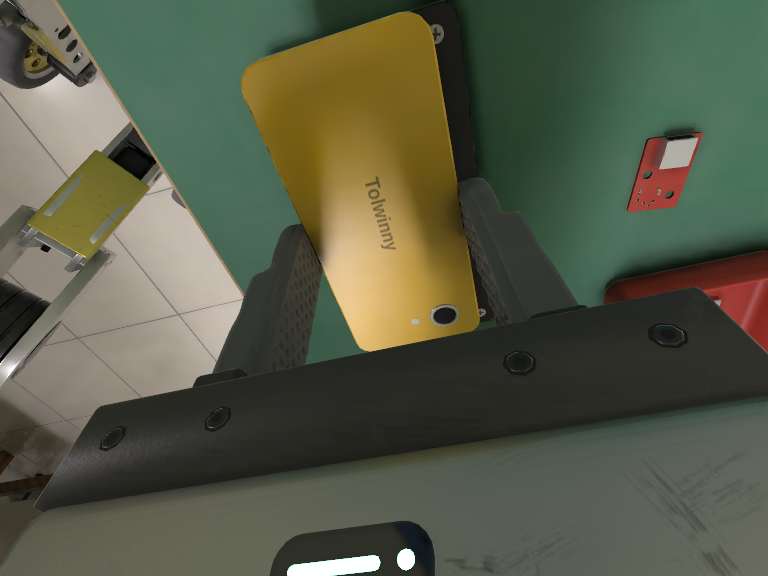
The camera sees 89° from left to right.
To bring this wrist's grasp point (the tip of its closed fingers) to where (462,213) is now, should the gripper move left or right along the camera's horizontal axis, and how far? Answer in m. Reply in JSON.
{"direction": "right", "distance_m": 0.027}

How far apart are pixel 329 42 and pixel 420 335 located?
0.119 meters

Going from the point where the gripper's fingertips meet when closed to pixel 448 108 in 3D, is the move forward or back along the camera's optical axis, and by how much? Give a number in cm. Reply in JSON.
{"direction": "forward", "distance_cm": 2.5}

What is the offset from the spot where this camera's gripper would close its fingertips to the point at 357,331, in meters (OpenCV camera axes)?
(-0.013, 0.044, 0.026)

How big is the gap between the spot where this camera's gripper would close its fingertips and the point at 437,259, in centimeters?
2.4

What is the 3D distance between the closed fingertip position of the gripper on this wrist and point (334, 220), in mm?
21

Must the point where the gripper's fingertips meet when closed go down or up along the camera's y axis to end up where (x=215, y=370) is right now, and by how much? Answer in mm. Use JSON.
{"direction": "down", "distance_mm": 44}

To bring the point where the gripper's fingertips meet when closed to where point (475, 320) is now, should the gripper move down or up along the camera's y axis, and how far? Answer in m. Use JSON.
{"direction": "down", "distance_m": 0.039}

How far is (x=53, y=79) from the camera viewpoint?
0.883 metres

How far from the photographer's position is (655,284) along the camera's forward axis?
0.764ft

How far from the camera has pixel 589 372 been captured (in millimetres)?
55

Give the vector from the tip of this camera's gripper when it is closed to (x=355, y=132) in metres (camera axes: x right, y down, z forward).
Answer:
(-0.010, -0.025, -0.028)

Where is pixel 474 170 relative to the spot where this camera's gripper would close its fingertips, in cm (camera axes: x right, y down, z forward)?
(4.4, -3.4, 4.3)

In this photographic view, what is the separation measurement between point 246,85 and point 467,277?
0.102 meters

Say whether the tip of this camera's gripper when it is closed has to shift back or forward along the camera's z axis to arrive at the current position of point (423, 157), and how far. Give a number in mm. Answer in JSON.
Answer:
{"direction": "back", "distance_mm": 23}

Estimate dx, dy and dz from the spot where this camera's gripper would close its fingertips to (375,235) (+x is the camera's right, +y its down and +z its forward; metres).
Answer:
(-0.004, 0.005, -0.005)

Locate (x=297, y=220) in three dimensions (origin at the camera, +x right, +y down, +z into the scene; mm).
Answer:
(-48, -38, 218)

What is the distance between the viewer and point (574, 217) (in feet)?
0.719

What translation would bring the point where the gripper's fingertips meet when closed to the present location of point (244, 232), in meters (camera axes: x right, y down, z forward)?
(-0.080, -0.007, 0.071)

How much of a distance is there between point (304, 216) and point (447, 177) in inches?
2.05
